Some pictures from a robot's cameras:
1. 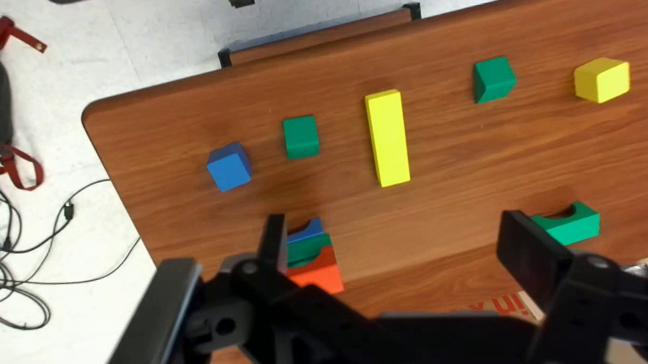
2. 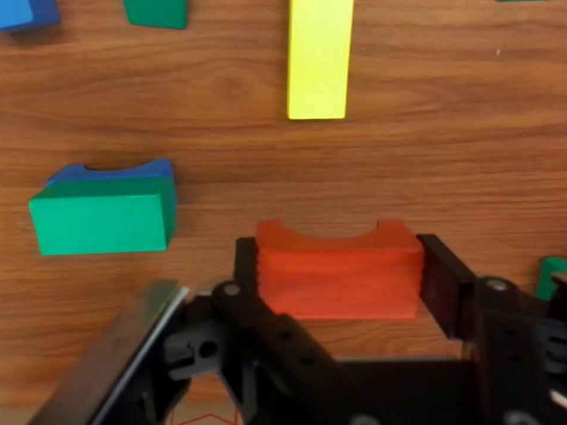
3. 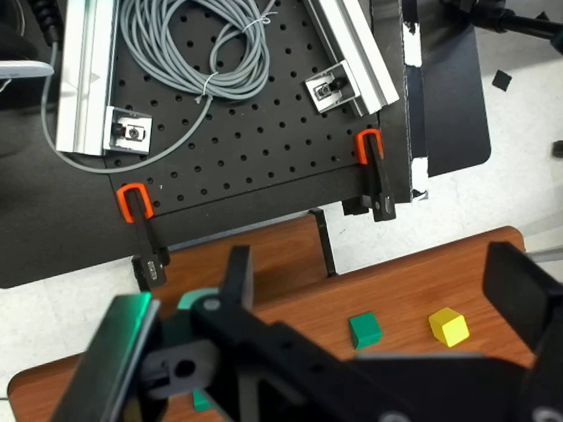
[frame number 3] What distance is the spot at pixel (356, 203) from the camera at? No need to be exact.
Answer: 51 centimeters.
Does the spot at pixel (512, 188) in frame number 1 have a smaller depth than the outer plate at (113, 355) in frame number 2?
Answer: No.
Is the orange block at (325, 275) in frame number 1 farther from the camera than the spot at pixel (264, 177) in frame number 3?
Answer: No.
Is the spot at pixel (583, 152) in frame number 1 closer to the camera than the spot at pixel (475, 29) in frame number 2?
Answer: No.
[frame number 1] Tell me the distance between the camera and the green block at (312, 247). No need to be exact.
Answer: 37 centimeters.
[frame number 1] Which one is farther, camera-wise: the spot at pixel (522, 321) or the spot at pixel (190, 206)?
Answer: The spot at pixel (190, 206).
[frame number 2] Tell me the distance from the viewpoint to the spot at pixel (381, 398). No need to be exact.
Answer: 8 centimeters.
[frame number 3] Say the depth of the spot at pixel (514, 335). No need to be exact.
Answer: 55 centimeters.
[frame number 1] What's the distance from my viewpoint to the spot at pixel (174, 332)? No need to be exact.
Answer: 9 centimeters.
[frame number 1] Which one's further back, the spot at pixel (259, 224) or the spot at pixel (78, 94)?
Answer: The spot at pixel (78, 94).
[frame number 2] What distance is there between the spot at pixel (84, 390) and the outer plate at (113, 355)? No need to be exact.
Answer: 1 centimeter.
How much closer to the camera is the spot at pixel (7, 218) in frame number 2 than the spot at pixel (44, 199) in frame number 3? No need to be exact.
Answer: 17 centimeters.
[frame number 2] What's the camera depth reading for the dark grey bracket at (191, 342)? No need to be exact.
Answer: 11 centimeters.
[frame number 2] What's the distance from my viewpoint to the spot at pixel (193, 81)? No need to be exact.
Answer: 24 centimeters.
